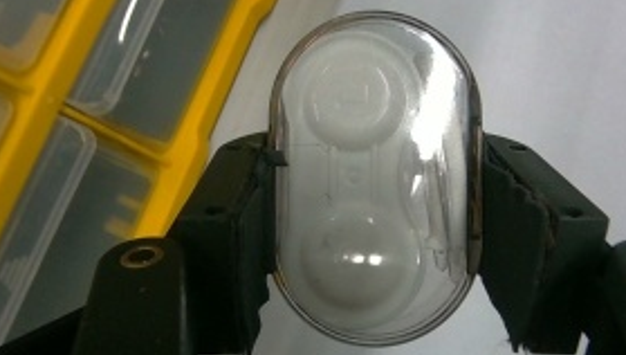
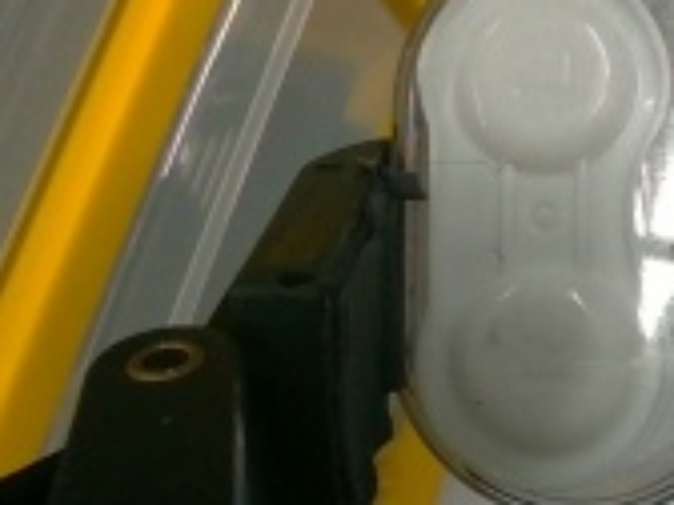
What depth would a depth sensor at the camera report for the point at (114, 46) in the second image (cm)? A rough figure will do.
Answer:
13 cm
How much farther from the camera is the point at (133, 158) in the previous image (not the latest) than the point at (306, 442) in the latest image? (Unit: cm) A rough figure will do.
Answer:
16 cm
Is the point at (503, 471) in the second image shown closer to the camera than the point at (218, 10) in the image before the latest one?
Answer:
Yep
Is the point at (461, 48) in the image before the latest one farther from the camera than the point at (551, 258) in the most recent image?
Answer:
Yep
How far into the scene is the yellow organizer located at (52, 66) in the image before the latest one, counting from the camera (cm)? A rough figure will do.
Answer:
17 cm
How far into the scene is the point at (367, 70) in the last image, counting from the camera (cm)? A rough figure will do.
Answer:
20 cm
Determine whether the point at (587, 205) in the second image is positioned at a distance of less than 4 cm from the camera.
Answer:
Nope
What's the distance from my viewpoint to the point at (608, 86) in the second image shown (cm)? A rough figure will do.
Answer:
8 cm
